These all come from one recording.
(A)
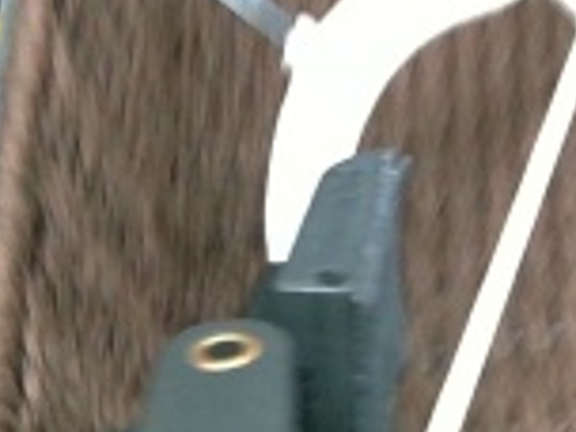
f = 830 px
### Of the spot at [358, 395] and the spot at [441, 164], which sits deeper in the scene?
spot at [441, 164]

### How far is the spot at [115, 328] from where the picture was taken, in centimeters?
19.1

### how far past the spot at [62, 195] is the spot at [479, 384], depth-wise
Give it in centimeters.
7.1

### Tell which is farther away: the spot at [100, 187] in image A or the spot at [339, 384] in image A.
spot at [100, 187] in image A

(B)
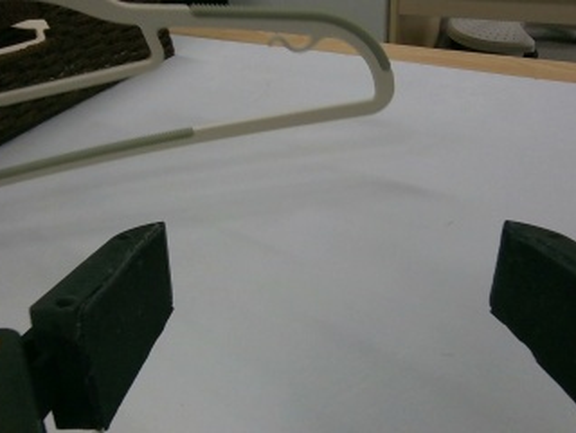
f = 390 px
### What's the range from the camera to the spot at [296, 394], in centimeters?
18.0

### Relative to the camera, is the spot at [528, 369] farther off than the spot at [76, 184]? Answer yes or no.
no

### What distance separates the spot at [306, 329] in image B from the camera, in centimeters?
20.4

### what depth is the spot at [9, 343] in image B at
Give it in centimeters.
6.4

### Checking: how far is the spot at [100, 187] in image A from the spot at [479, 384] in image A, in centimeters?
11.9

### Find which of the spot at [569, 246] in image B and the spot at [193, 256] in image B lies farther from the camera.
spot at [193, 256] in image B

